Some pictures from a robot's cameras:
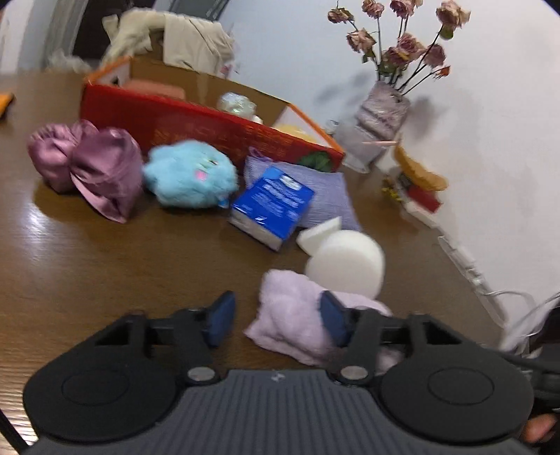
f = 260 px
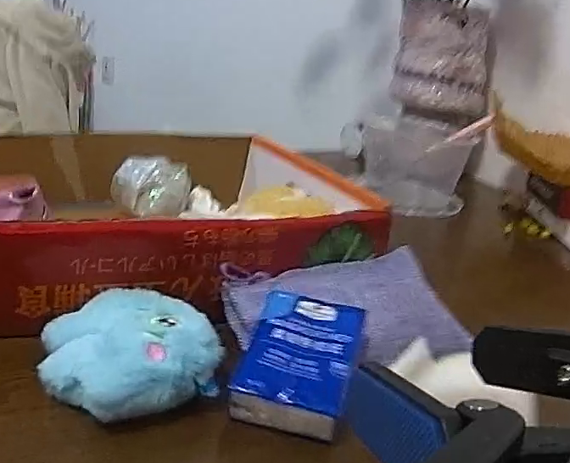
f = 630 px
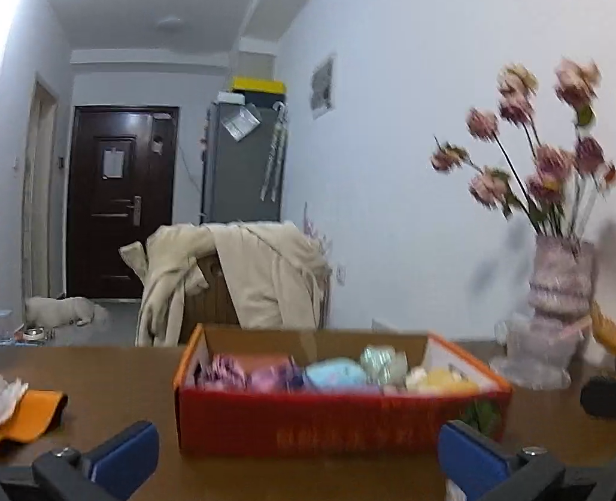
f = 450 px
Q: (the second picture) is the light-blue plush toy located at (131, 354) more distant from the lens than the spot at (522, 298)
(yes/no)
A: no
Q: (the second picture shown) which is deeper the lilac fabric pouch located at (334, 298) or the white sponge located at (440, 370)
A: the lilac fabric pouch
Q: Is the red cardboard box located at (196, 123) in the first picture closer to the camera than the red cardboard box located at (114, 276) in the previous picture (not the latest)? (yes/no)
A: yes
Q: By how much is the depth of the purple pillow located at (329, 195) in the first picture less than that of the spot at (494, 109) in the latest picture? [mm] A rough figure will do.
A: 834 millimeters
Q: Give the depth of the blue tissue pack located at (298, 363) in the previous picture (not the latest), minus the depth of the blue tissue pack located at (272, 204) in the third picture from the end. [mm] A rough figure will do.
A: 70 millimeters
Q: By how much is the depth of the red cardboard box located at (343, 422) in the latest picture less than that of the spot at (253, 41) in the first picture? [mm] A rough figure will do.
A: 1093 millimeters
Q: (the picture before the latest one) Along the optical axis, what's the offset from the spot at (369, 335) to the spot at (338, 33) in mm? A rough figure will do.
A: 772 millimeters
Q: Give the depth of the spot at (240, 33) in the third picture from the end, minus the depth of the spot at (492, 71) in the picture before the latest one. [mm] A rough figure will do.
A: 769 millimeters
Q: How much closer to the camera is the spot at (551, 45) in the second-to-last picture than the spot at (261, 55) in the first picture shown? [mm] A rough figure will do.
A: 593 millimeters
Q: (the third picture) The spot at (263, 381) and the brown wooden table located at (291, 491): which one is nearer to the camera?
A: the brown wooden table located at (291, 491)
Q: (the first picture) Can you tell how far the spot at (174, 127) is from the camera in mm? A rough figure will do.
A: 239 millimeters
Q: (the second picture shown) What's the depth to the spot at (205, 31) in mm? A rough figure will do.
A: 1473 millimeters
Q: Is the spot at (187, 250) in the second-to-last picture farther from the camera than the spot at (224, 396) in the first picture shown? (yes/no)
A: yes
